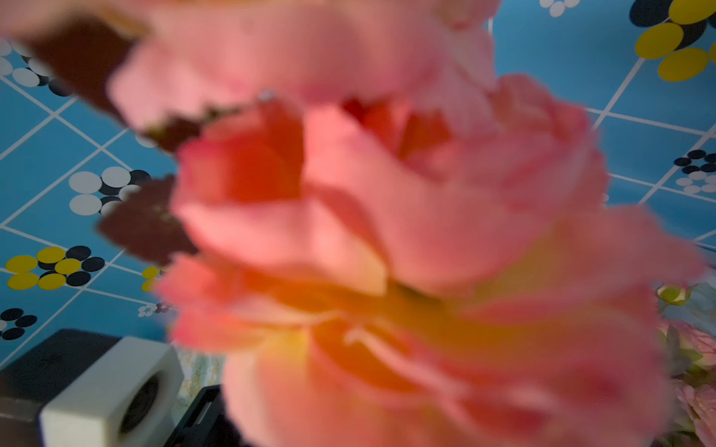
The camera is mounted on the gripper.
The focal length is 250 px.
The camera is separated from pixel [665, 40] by 25.2 centimetres.
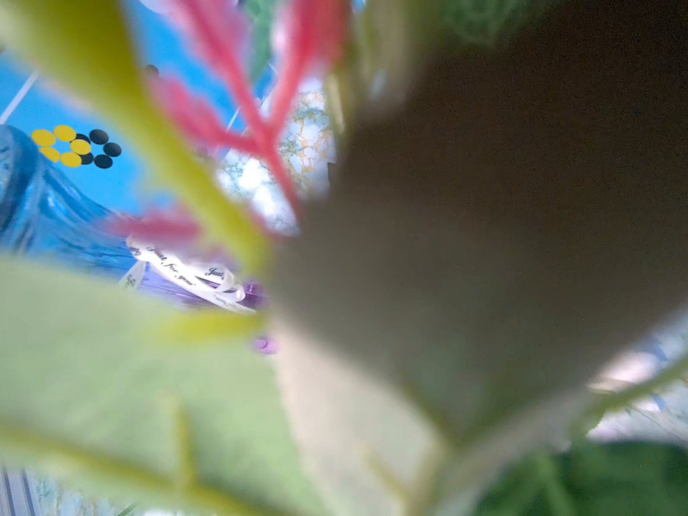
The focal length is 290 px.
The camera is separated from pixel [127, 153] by 43.5 centimetres.
